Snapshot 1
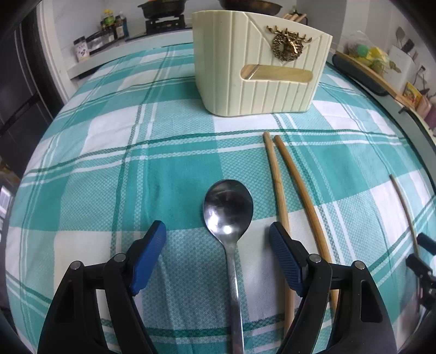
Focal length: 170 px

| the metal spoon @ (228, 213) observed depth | 4.3 inches |
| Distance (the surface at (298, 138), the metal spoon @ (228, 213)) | 5.0 inches |
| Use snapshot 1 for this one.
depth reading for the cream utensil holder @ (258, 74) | 5.7 inches |
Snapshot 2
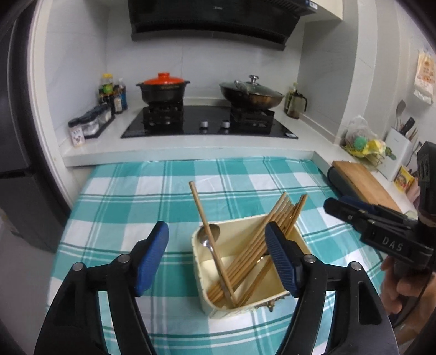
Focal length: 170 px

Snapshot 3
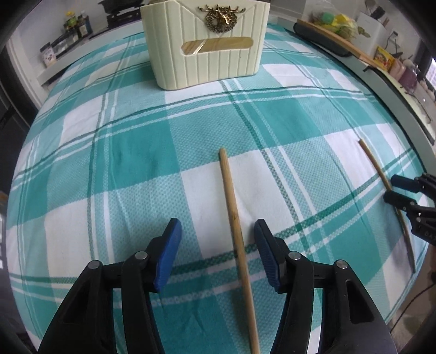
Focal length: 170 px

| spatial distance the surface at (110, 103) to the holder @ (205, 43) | 6.0 inches |
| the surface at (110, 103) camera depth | 7.4 inches |
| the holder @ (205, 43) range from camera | 5.9 inches |
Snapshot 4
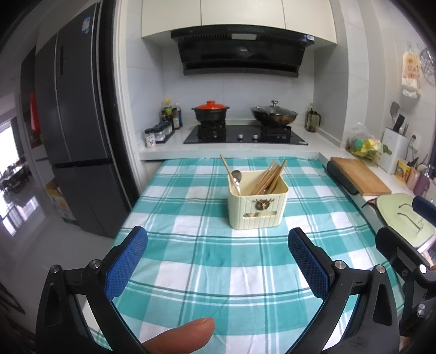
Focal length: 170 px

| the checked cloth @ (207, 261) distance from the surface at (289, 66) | 52.0 inches |
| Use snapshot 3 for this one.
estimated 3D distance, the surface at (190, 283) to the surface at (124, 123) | 7.0 inches |
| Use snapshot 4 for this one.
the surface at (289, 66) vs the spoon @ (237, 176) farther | the surface at (289, 66) |
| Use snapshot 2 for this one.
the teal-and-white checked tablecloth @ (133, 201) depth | 16.1 inches |
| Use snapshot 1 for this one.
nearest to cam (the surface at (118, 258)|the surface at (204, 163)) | the surface at (118, 258) |
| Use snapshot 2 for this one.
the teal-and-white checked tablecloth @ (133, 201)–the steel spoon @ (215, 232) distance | 10.8 inches |
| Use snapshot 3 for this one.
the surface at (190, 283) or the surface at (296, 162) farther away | the surface at (296, 162) |
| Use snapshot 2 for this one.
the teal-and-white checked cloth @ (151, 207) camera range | 15.9 inches |
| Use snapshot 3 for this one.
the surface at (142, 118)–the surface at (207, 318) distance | 8.0 inches |
